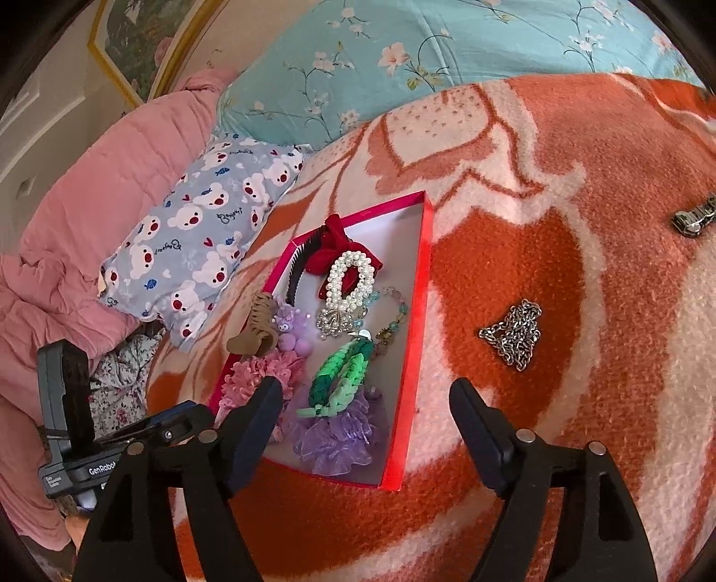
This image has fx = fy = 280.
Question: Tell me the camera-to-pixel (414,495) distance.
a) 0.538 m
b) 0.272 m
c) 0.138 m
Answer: c

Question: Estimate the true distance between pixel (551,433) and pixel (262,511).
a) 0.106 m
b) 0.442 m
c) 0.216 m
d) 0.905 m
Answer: c

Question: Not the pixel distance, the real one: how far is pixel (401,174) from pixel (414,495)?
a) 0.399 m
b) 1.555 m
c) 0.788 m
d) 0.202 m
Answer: a

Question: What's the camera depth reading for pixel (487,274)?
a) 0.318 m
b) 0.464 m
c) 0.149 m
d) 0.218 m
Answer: d

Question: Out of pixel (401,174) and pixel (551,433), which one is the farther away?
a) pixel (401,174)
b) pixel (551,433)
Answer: a

